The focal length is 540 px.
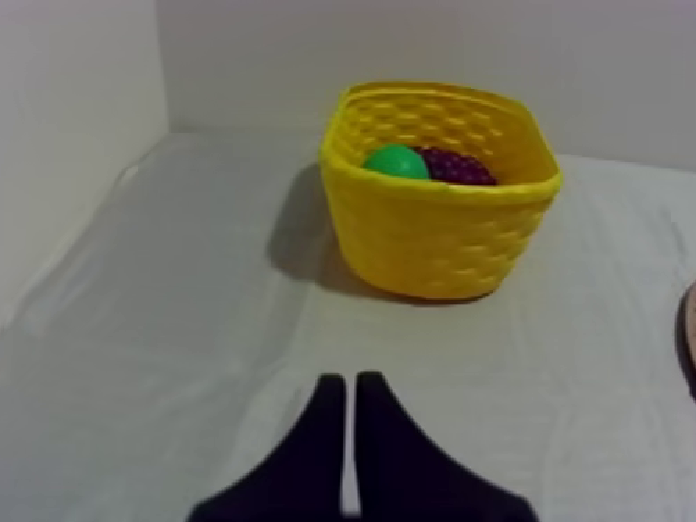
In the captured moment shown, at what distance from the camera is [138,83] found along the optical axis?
63.3 cm

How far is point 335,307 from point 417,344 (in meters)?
0.074

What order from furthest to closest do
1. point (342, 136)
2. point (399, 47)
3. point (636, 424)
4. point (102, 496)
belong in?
point (399, 47) → point (342, 136) → point (636, 424) → point (102, 496)

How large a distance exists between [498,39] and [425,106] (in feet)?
0.533

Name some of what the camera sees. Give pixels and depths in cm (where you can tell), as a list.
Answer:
- pear (395, 164)
- basket (439, 229): 38.1 cm

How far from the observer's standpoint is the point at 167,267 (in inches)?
18.90

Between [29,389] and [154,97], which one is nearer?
[29,389]

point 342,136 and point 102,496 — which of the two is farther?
point 342,136

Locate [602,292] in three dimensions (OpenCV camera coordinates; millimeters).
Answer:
(228, 28, 445)

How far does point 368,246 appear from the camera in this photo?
0.412 metres

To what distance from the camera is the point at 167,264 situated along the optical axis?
48.3cm

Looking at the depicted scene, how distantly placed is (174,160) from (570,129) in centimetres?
52.8

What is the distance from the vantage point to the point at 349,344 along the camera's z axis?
397 millimetres

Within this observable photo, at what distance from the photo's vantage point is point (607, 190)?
59.6 cm

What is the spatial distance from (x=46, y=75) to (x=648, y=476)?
606 millimetres

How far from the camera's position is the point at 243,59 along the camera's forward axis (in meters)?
0.676

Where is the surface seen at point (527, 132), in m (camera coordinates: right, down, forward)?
(0.174, -0.124, 0.490)

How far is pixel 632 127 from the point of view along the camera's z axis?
0.647 meters
